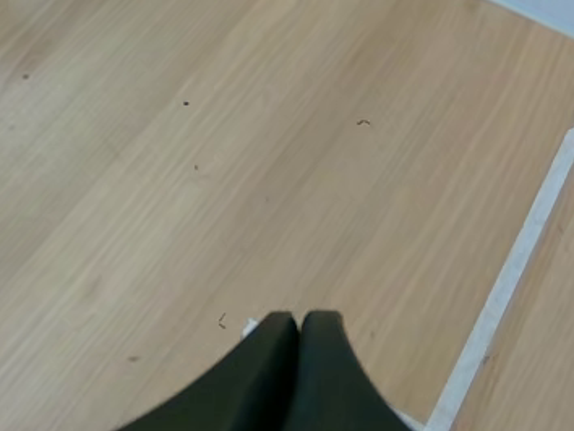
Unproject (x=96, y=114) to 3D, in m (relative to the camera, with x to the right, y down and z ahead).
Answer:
(-0.123, -0.067, 0.427)

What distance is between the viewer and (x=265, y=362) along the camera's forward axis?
9.4 cm

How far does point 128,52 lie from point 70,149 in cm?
8.1

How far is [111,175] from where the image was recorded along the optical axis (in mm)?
408

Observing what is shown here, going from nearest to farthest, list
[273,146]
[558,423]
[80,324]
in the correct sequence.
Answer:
[558,423] → [80,324] → [273,146]

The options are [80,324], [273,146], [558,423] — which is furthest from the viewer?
[273,146]

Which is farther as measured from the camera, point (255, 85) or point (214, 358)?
point (255, 85)

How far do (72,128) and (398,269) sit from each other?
8.95 inches

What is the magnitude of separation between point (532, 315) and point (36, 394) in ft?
0.902

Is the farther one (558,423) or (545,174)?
(545,174)

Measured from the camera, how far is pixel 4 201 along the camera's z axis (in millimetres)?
404

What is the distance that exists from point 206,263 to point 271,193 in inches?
2.28

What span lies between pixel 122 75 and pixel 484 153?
0.817 ft

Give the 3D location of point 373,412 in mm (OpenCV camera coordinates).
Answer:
(11, 25, 80)

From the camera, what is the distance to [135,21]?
457 millimetres

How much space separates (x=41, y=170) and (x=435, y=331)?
26.0 centimetres

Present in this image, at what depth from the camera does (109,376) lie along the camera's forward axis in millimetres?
359

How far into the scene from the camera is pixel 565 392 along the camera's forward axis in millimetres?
338

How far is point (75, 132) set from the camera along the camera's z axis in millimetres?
422

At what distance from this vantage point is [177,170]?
40.7 centimetres

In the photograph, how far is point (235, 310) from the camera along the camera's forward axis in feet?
1.211

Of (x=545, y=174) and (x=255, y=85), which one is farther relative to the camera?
(x=255, y=85)

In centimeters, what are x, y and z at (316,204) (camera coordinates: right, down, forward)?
(1.9, -0.7, 39.2)
